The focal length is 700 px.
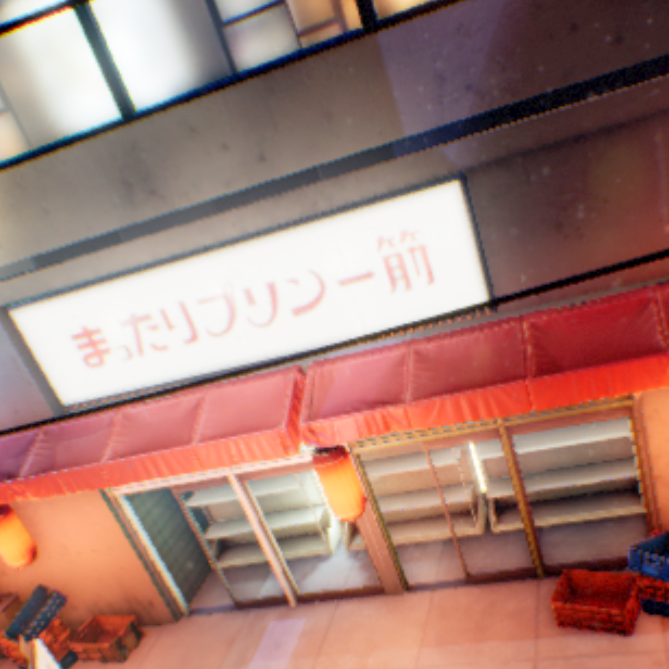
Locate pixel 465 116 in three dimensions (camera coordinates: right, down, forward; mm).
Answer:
(1302, -2026, 7037)

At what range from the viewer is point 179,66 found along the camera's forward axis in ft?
28.8

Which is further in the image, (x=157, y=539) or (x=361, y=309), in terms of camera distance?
(x=157, y=539)

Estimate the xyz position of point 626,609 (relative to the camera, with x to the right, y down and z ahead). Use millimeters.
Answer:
(3381, 3167, 7321)

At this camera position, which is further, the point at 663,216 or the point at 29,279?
the point at 29,279

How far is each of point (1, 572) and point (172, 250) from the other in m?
6.76

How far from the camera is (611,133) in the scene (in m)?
6.97

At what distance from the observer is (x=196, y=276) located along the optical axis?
875cm

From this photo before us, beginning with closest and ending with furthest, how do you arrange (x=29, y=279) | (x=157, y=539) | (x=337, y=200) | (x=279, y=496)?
(x=337, y=200) < (x=29, y=279) < (x=157, y=539) < (x=279, y=496)

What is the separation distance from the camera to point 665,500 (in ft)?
25.6

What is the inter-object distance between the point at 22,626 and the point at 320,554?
4843mm

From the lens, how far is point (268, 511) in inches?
470

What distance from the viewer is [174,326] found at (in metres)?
9.09

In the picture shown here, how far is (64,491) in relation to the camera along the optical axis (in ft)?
29.6

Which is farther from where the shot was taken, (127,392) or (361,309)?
(127,392)

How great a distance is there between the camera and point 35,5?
9.00 metres

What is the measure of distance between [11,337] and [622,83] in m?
7.78

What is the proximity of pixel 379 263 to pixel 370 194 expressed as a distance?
2.68ft

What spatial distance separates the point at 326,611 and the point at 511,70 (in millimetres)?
7373

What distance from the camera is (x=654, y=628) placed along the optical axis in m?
7.35

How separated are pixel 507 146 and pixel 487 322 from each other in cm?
181

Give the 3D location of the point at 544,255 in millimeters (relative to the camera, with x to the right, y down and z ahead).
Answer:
(2282, -806, 7538)

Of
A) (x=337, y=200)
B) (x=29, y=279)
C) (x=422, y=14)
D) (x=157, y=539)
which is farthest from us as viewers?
(x=157, y=539)
